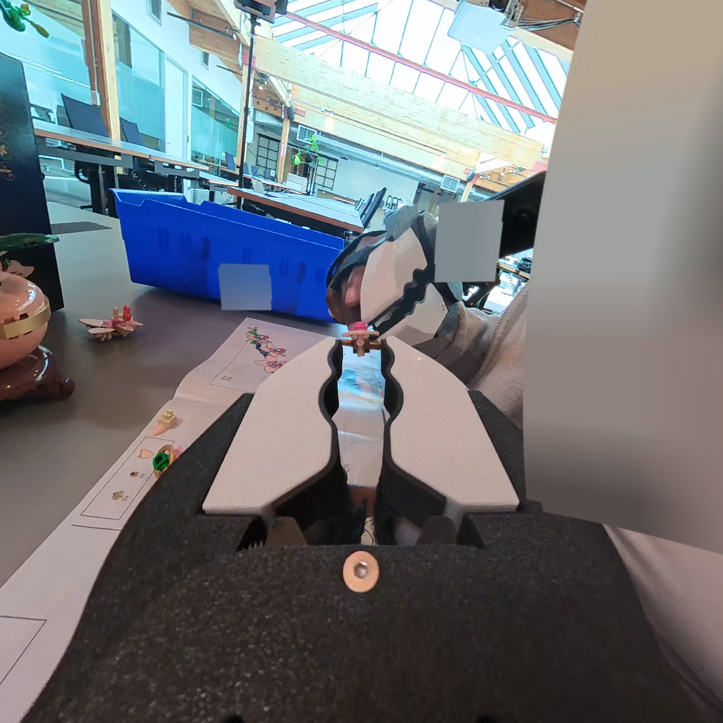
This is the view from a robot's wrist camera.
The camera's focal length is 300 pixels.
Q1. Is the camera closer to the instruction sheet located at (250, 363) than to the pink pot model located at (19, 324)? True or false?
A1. false

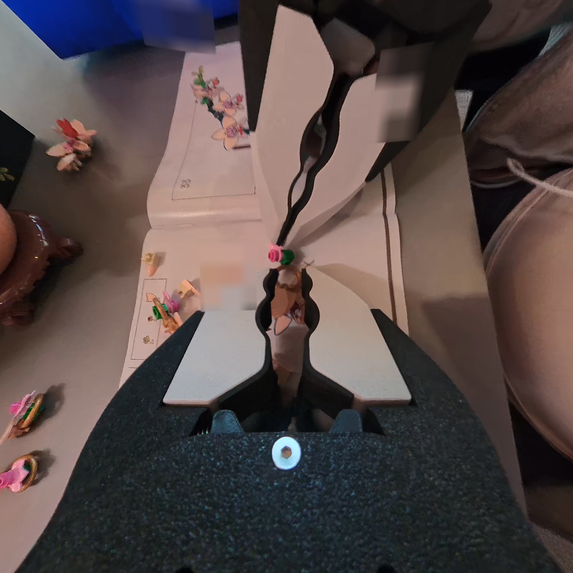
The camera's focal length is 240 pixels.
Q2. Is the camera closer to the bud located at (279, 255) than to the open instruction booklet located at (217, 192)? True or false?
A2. true

